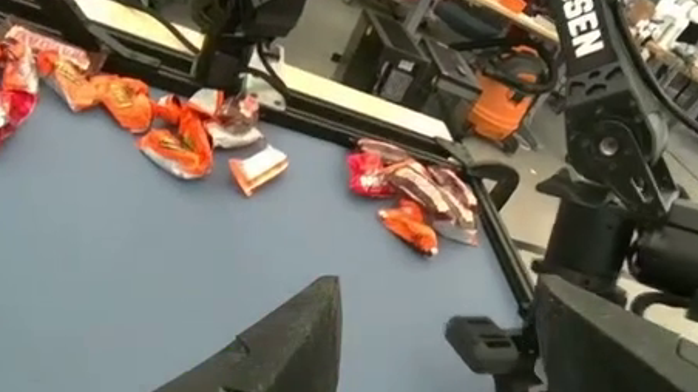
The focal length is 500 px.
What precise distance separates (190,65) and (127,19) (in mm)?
114

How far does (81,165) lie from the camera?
0.444 metres

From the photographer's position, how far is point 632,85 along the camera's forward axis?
30.9 centimetres

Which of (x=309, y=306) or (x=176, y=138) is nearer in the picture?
(x=309, y=306)

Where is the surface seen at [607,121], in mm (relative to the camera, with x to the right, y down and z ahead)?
(170, -49, 315)

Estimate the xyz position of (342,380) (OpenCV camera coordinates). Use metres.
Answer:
(-0.005, 0.143, 0.383)

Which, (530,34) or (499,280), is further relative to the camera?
(530,34)

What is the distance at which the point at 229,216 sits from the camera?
1.542 feet

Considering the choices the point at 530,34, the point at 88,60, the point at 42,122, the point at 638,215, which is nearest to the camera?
the point at 638,215

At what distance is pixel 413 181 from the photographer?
22.87 inches

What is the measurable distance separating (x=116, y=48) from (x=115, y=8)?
143mm

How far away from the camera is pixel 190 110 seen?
52.5 centimetres

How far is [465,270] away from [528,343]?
203 millimetres

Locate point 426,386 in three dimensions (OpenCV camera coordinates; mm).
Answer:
(66, 160, 410)

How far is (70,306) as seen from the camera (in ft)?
1.127

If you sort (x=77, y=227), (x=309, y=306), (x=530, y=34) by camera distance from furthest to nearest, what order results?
(x=530, y=34), (x=77, y=227), (x=309, y=306)

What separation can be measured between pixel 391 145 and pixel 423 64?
1.698 m

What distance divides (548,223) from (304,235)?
254.4 cm

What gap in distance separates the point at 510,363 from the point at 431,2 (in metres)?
3.106

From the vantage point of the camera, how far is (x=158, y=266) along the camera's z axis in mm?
397

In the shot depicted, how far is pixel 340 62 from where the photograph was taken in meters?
2.666

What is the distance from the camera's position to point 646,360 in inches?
2.53

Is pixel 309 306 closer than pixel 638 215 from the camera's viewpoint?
Yes
